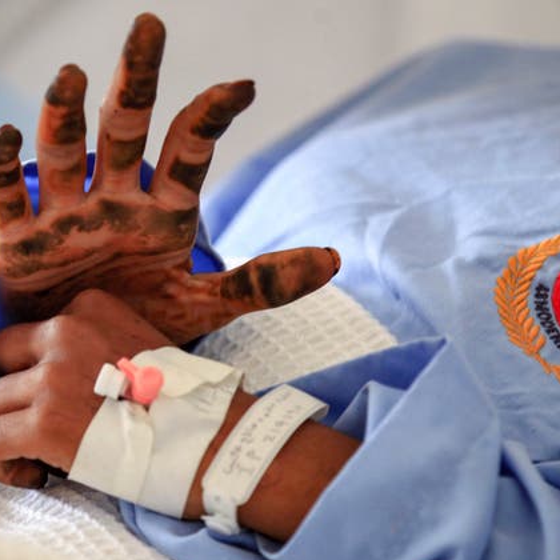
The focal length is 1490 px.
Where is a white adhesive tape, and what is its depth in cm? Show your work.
Location: (156, 431)
Edges: (103, 491), (216, 362)
Apparent size = √((216 - 103)² + (491 - 362)²) = 171 px
Physical size ≈ 6.2 cm
Depth = focal length · physical size / apparent size = 1490 · 6.2 / 171 = 54.0 cm
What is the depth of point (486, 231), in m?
0.642
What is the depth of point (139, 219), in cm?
56.2
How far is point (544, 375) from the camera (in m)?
0.590
